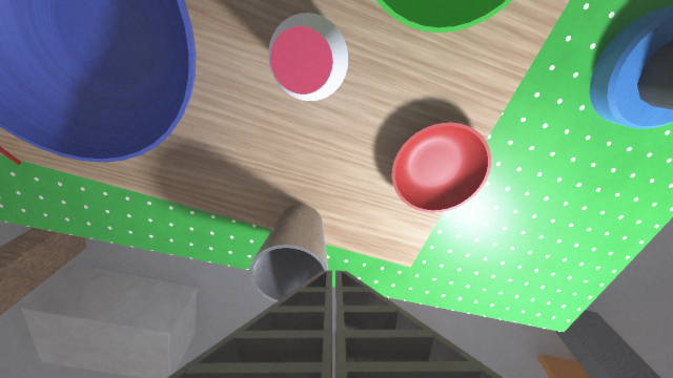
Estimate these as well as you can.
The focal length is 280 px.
Prompt: How far do I shift left or right to line up with the bottle?
Response: Left 0.012 meters.

Prompt: From what the wrist cam shows, up or down to be dead-on the bowl at (x=95, y=75)?
[A] up [B] down
Response: A

Prompt: Which one is less far from the gripper tips: the point at (x=11, y=40) or the point at (x=258, y=138)?
[A] the point at (x=258, y=138) [B] the point at (x=11, y=40)
Response: A

Prompt: Which is nearer to the fingers' tips: the bowl at (x=442, y=167) or the point at (x=141, y=191)?
[A] the point at (x=141, y=191) [B] the bowl at (x=442, y=167)
Response: B

Prompt: Please say whether the bowl at (x=95, y=75) lies to the right of the robot's hand.
[A] Yes [B] No
Response: B

Prompt: Which way is the cup, left or right of the gripper jaws?
[A] left [B] right
Response: A

Prompt: Hand frame: the bottle's up/down offset from the tool axis?
[A] down 0.060 meters [B] up 0.060 meters
Response: B

